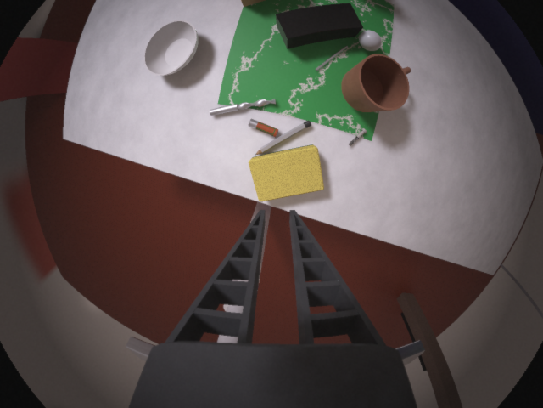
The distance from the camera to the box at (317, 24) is 0.19 metres.
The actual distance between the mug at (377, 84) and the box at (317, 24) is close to 0.14 metres.
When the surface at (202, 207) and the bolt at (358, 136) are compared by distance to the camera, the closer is the bolt at (358, 136).
